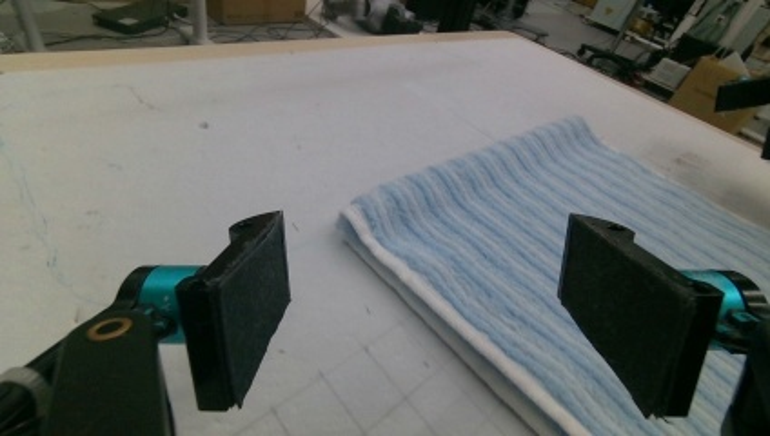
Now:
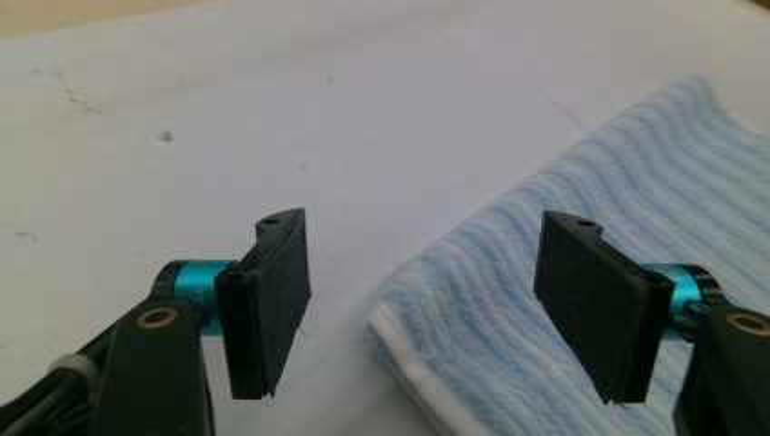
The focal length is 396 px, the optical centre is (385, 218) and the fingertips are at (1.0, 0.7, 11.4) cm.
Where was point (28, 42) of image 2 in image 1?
[111, 70]
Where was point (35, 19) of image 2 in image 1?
[116, 57]
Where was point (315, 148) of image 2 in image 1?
[306, 139]
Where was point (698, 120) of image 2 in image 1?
[578, 142]
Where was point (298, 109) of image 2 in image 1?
[295, 118]
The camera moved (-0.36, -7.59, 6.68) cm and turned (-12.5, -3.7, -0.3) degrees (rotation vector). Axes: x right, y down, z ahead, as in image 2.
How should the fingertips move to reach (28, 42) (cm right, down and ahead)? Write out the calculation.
Match in image 1: (111, 70)
Lens distortion: small
Without the rotation = (111, 70) rotated by (12.5, 3.7, 0.3) degrees = (120, -31)
Disparity in x = 120 - 28 = 92 px
Pixels from centre = 120 - 385 = -265 px
Depth = (focal length * move right - pixels from centre * move ahead) / disparity = (396 * (-0.36) - (-265) * 6.68) / 92 = (-142.56 - (-1770.2)) / 92 = 1627.64 / 92 = 17.7 cm
Right of the camera = (x - centre x) * depth / focal length = (28 - 385) * 17.7 / 396 = -16.0 cm
Down from the camera = (y - centre y) * depth / focal length = (42 - 218) * 17.7 / 396 = -7.9 cm
From the fingertips = (right, down, depth) - fingertips = (-16.0, -7.9, 17.7) - (1.0, 0.7, 11.4) = (-17.0, -8.6, 6.3) cm
Between the fingers? no
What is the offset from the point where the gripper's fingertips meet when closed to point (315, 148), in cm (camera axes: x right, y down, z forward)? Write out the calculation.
Match in image 1: (306, 139)
Lens distortion: small
Without the rotation = (306, 139) rotated by (12.5, 3.7, 0.3) degrees = (328, 45)
Disparity in y = 45 - 148 = -103 px
Pixels from centre = 45 - 218 = -173 px
Depth = (focal length * move down - pixels from centre * move ahead) / disparity = (396 * (-7.59) - (-173) * 6.68) / (-103) = (-3005.64 - (-1155.64)) / (-103) = -1850 / (-103) = 18.0 cm
Right of the camera = (x - centre x) * depth / focal length = (315 - 385) * 18.0 / 396 = -3.2 cm
Down from the camera = (y - centre y) * depth / focal length = (148 - 218) * 18.0 / 396 = -3.2 cm
From the fingertips = (right, down, depth) - fingertips = (-3.2, -3.2, 18.0) - (1.0, 0.7, 11.4) = (-4.2, -3.9, 6.6) cm
Between the fingers? no
